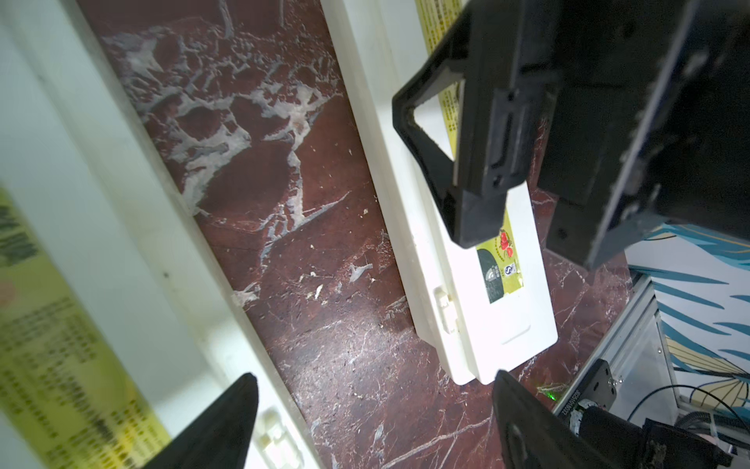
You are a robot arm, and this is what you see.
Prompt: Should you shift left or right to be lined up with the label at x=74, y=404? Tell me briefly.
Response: From what I can see, left.

